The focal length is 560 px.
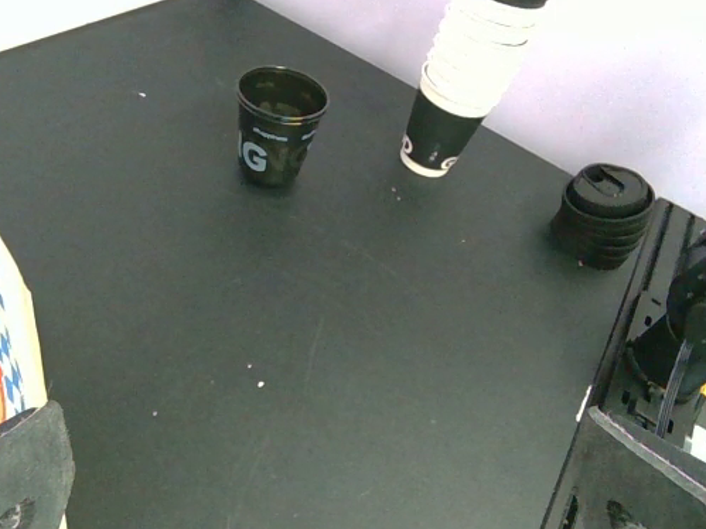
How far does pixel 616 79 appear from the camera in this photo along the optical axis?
70.0 cm

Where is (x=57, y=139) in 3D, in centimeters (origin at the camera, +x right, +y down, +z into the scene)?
(-29.7, -12.6, 53.6)

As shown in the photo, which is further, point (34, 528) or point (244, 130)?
point (244, 130)

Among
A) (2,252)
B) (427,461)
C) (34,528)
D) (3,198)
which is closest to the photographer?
(34,528)

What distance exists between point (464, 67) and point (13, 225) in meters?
0.439

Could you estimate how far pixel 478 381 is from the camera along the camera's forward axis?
1.576 feet

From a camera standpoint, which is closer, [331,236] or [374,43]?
[331,236]

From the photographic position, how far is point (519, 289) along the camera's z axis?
56.6 cm

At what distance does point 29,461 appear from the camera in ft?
0.265

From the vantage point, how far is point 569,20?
27.08 inches

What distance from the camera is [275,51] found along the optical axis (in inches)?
29.75

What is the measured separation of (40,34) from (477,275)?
23.58 inches

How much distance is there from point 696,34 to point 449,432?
534mm

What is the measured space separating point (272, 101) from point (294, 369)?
28.1cm

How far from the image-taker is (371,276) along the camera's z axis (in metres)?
0.526

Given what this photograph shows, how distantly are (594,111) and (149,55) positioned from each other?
1.888 ft

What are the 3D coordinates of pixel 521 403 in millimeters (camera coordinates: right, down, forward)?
(141, 117, 477)

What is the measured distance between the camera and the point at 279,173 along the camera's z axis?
0.549 meters

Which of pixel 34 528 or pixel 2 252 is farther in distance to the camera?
pixel 2 252

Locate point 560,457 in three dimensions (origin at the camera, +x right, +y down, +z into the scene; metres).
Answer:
(0.165, 0.154, 0.454)

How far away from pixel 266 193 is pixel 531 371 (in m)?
0.304

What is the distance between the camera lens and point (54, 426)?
3.50 inches

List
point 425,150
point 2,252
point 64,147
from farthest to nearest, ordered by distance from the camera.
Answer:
1. point 425,150
2. point 64,147
3. point 2,252
